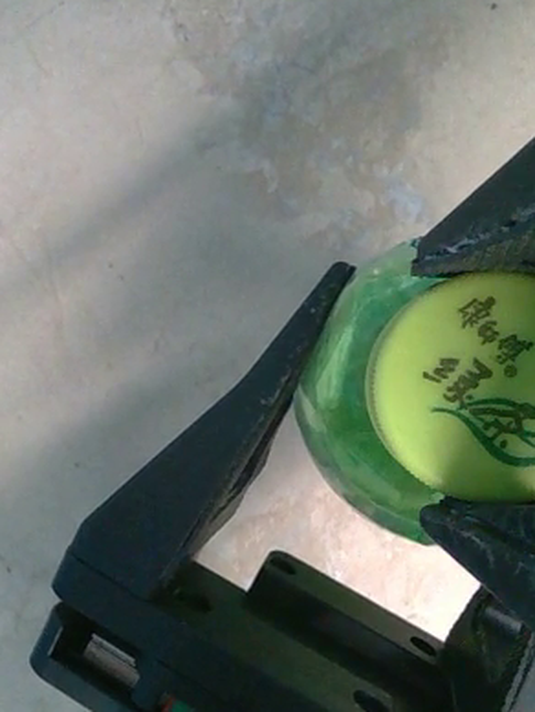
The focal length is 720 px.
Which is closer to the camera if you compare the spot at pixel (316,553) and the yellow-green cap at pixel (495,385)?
The yellow-green cap at pixel (495,385).
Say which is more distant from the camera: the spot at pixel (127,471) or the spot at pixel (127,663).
The spot at pixel (127,471).
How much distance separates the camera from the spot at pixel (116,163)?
About 34.0 cm.
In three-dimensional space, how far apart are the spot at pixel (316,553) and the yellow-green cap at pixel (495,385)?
About 24.1 cm.
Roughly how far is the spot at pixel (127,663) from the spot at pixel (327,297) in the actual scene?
About 8.5 cm.
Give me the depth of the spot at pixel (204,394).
About 32.9 cm.
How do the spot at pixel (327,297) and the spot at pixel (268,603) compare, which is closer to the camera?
The spot at pixel (327,297).
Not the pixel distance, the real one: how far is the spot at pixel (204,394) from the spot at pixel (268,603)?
About 16.3 cm.
